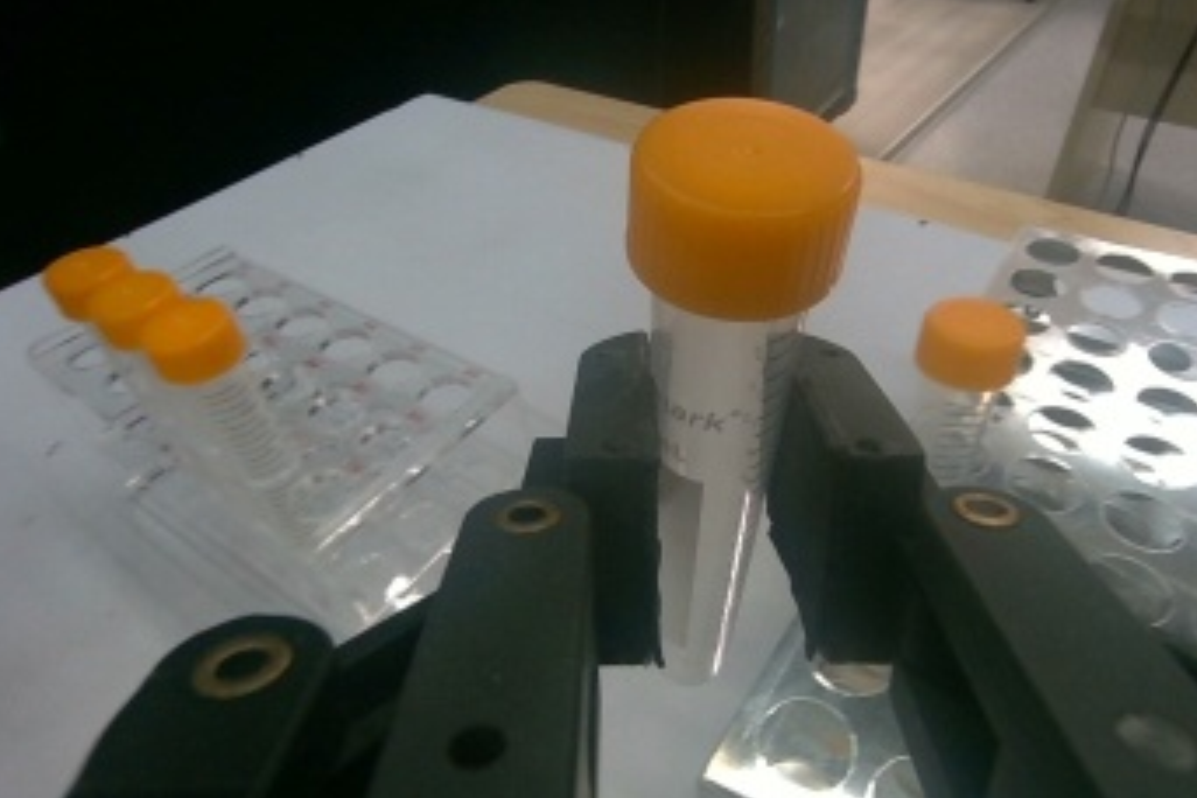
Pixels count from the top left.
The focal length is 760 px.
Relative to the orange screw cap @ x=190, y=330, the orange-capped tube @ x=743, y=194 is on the right in the image.
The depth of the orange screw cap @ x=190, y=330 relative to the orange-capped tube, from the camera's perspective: farther.
